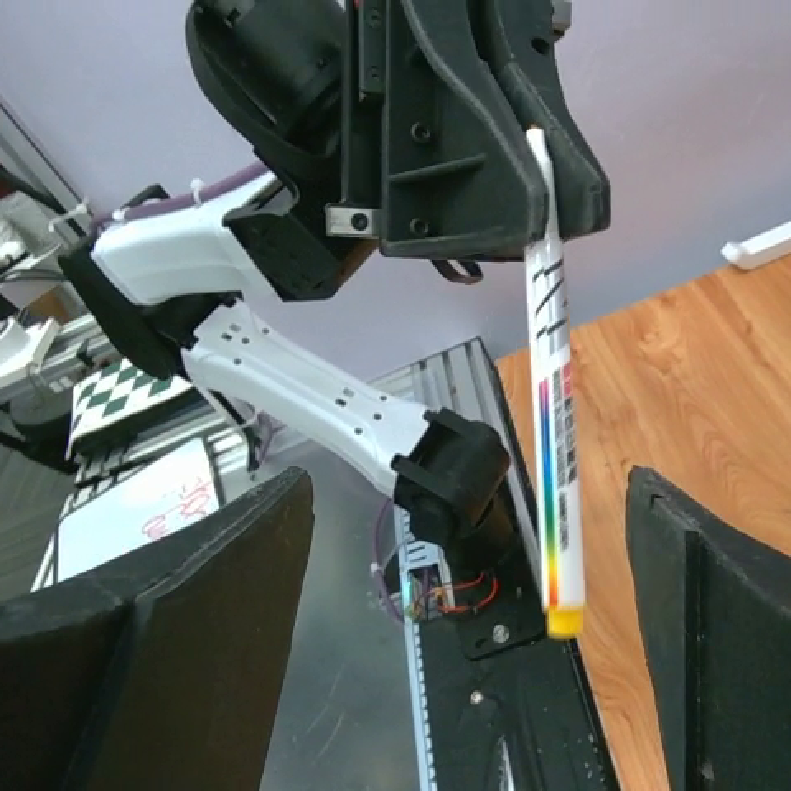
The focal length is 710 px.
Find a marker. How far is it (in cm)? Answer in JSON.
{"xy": [549, 350], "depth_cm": 17.4}
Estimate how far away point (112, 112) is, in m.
0.64
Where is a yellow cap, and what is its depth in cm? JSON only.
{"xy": [564, 618], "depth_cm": 17.2}
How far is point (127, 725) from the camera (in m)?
0.07
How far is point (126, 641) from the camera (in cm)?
7.3
